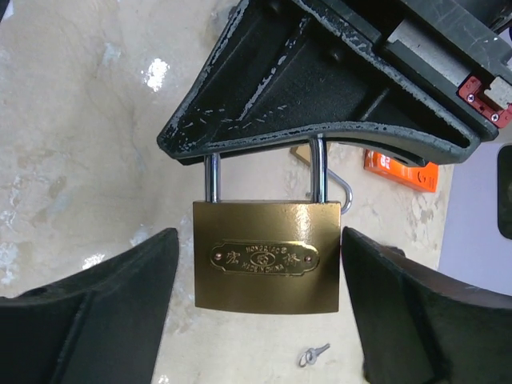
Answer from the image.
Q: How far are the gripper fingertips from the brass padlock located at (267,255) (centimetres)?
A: roughly 1.5 centimetres
